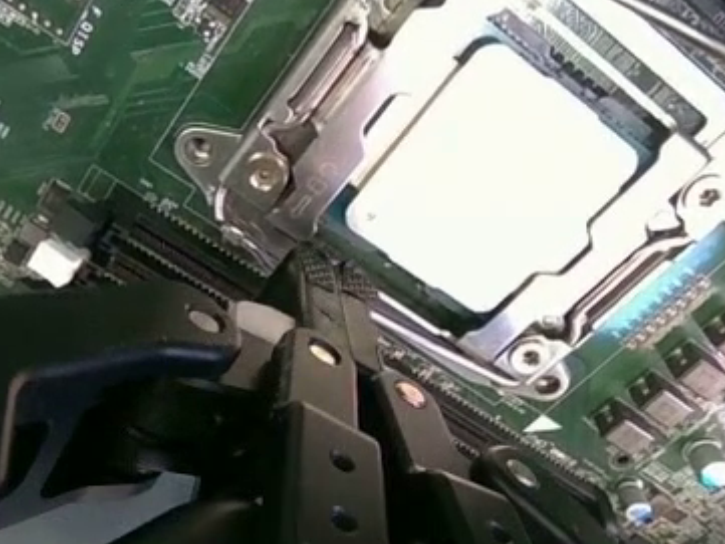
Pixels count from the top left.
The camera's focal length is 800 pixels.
The distance from the camera to the surface at (219,316) comes out to 114 mm.
From the surface at (201,121) to the cpu at (523,165) it is 60 mm.
Comparing how far the surface at (380,33) and the surface at (256,478) are from the camera, the farther is the surface at (380,33).
